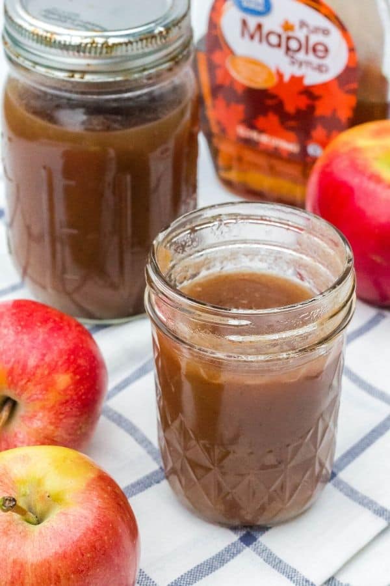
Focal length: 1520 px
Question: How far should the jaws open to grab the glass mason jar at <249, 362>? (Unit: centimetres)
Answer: 6.4cm

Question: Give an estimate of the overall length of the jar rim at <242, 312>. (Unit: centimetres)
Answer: 6.8cm

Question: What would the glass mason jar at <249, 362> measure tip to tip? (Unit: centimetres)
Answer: 11.0cm

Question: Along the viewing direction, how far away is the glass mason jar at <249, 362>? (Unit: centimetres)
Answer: 49.9cm

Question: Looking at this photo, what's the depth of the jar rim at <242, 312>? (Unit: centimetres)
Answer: 48.8cm

